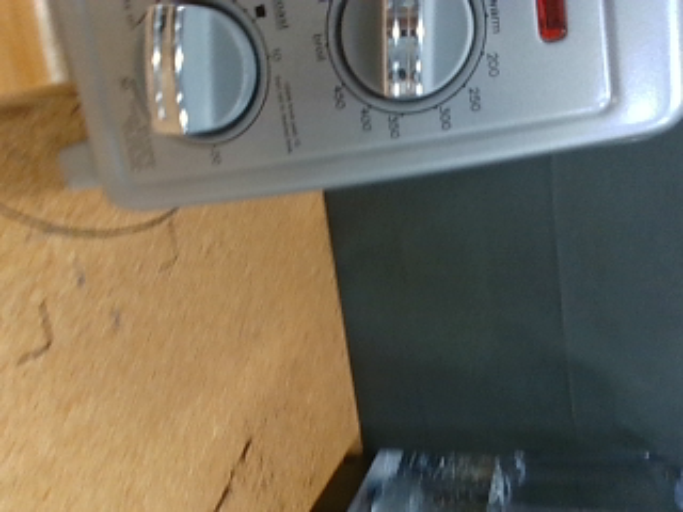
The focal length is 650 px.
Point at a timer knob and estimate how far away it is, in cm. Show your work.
Pixel: (199, 52)
Endpoints: (146, 71), (257, 71)
Size in pixels = 257 - 146 = 111 px
Real size ≈ 3.1 cm
Distance from the camera = focal length * real size / size in pixels = 650 * 3.1 / 111 = 18.2 cm
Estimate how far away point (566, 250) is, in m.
0.52
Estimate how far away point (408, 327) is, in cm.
58.3
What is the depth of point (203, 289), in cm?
39.1
